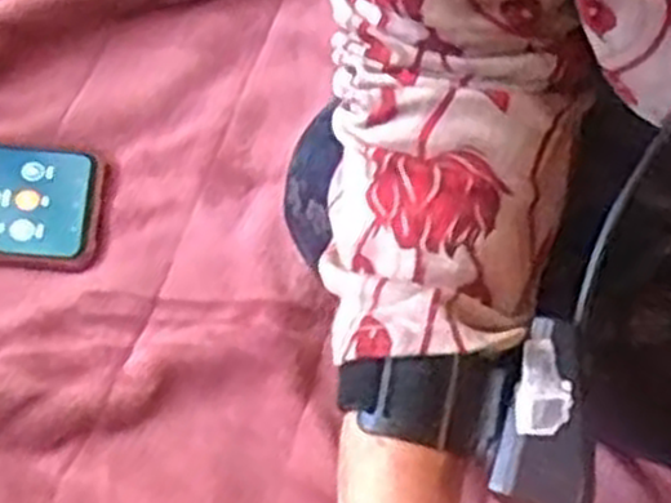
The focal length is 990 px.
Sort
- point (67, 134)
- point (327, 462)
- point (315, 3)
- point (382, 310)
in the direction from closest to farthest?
point (382, 310) < point (327, 462) < point (67, 134) < point (315, 3)

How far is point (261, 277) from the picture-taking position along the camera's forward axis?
0.53m

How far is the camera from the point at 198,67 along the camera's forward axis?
61.5cm

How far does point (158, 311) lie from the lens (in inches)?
20.49

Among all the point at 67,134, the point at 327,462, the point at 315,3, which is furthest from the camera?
the point at 315,3

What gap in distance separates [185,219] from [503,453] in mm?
251

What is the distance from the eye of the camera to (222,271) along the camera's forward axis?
0.53 m

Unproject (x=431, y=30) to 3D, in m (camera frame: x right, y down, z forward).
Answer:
(0.035, -0.081, 0.361)

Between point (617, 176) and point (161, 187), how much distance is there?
25.3 cm

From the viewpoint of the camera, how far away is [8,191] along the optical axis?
1.776 ft

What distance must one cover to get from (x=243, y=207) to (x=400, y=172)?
193mm

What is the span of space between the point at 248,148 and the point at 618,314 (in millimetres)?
242

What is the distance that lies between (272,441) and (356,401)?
0.418 feet

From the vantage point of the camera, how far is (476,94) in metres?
0.39

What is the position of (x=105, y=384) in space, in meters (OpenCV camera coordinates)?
(-0.114, 0.065, 0.488)

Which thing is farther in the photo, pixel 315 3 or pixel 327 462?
pixel 315 3

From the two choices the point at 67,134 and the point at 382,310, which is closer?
the point at 382,310

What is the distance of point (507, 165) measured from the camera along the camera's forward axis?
38.5cm

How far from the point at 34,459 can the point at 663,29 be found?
332 millimetres

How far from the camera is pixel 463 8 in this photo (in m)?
0.35

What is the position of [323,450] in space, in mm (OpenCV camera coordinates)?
(-7, 94, 484)

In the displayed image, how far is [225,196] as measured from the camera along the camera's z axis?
56.3 cm
